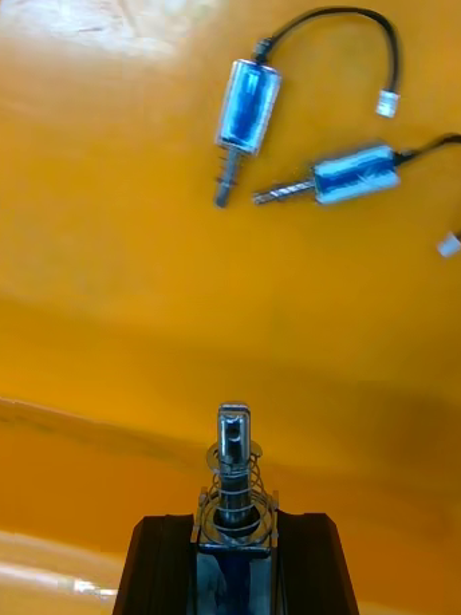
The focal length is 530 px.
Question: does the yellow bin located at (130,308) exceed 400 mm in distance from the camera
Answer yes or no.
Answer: No

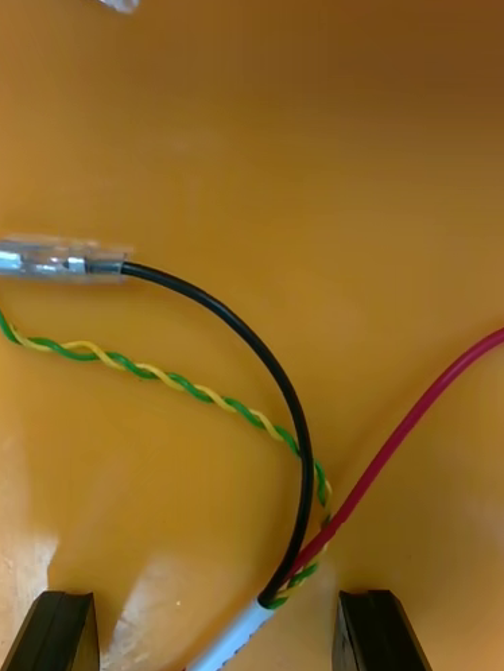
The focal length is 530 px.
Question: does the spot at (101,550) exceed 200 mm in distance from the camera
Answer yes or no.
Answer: No

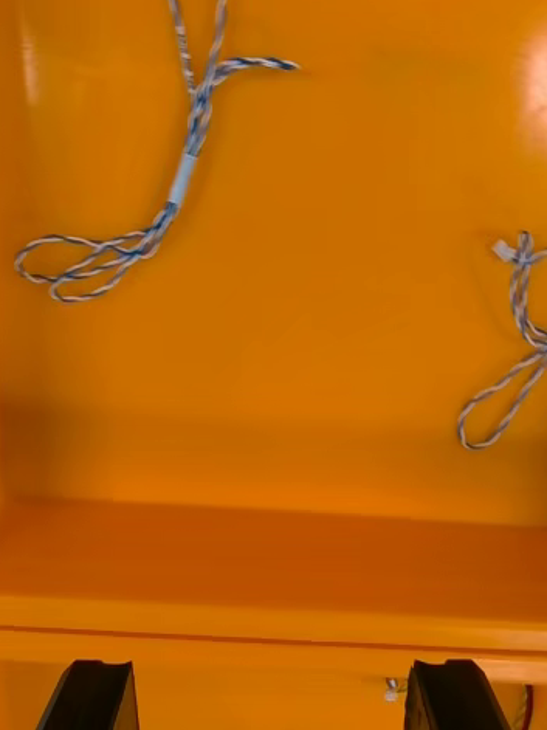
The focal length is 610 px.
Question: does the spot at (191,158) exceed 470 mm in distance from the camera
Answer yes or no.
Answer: No

